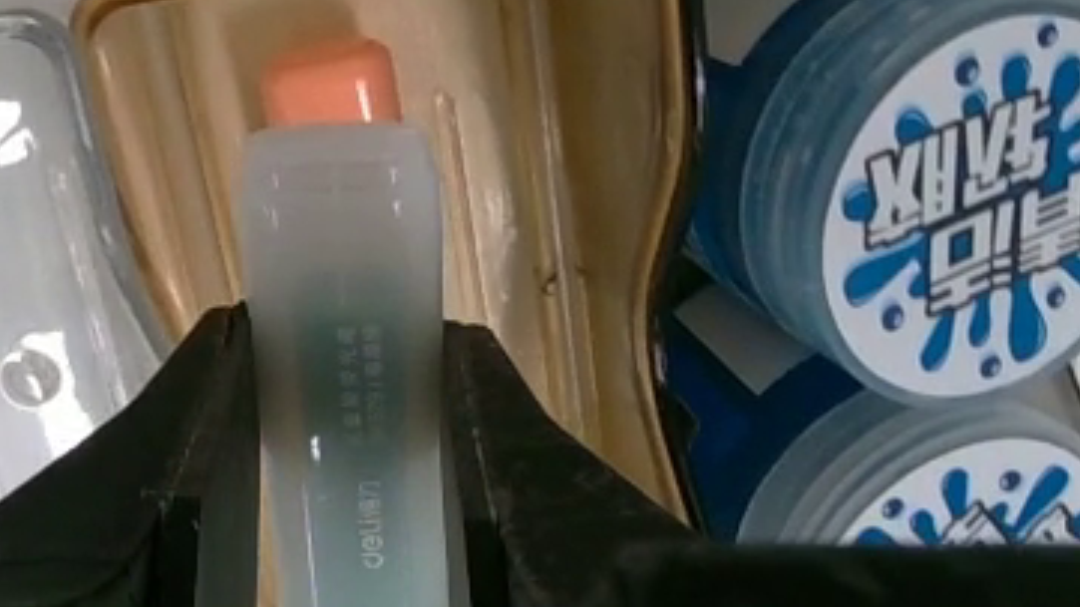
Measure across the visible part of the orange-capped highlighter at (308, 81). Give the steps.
True size ≈ 2.4 cm
Edges: (261, 83), (395, 78)
Apparent size = √((395 − 261)² + (83 − 78)²) = 134 px
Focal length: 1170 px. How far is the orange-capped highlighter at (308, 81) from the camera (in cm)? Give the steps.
Distance = focal length × true size / apparent size = 1170 × 2.4 / 134 = 21.0 cm
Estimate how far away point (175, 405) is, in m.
0.11
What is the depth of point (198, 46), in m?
0.21
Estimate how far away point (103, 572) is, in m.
0.07
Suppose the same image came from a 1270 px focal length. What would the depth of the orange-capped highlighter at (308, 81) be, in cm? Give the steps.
Distance = focal length × true size / apparent size = 1270 × 2.4 / 134 = 22.7 cm
